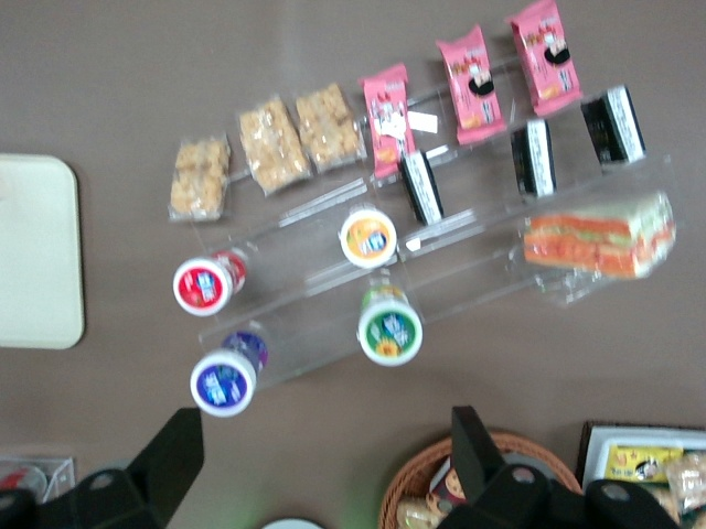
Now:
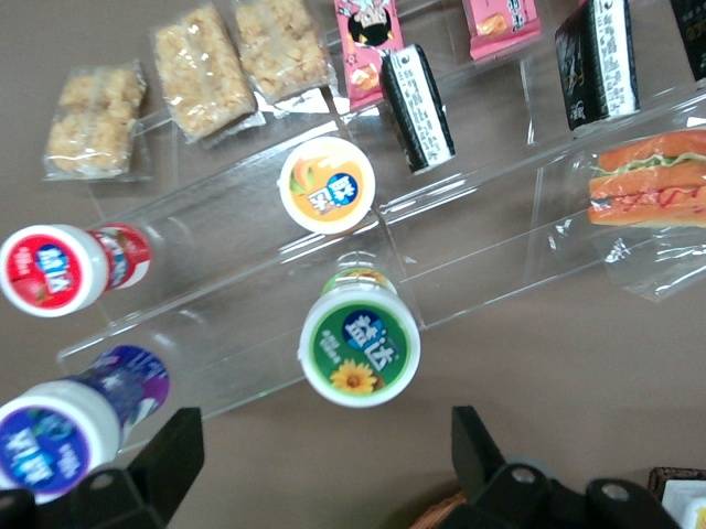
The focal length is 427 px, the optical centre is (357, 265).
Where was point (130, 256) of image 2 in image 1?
[237, 274]
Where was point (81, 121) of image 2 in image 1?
[192, 180]
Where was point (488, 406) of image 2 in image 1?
[468, 376]
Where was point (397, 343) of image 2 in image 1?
[410, 331]
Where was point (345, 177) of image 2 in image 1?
[379, 235]
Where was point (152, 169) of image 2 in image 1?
[232, 207]
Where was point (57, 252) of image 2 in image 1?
[208, 277]
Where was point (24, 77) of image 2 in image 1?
[145, 144]
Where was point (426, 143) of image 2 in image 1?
[427, 211]
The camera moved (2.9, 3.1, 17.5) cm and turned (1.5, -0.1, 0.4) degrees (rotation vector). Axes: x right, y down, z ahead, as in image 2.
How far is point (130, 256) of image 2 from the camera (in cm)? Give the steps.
Match in image 1: (237, 274)
Lens distortion: small
With the camera's turn undone = (237, 274) rotated by (-1.5, 0.1, -0.4) degrees = (238, 286)
Disparity in x = 238 - 130 = 108 px
Pixels from centre = 238 - 357 = -119 px
Depth = (focal length × move right - pixels from centre × move ahead) / disparity = (427 × 2.9 - (-119) × 17.5) / 108 = (1238.3 - (-2082.5)) / 108 = 3320.8 / 108 = 30.7 cm
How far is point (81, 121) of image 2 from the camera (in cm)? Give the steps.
Match in image 1: (192, 180)
Lens distortion: small
With the camera's turn undone = (192, 180) rotated by (-1.5, 0.1, -0.4) degrees = (193, 193)
Disparity in x = 193 - 81 = 112 px
Pixels from centre = 193 - 357 = -164 px
Depth = (focal length × move right - pixels from centre × move ahead) / disparity = (427 × 2.9 - (-164) × 17.5) / 112 = (1238.3 - (-2870)) / 112 = 4108.3 / 112 = 36.7 cm
